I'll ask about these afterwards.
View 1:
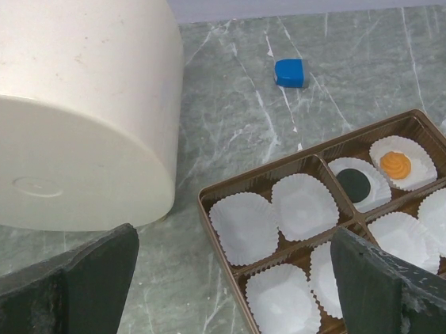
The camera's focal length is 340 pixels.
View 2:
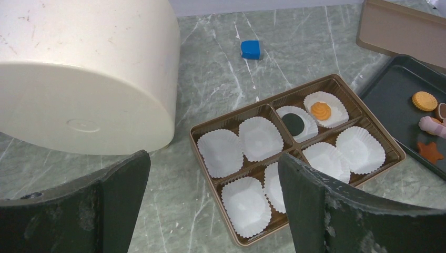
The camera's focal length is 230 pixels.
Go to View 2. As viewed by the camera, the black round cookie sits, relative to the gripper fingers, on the right.
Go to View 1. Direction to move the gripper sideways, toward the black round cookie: right.
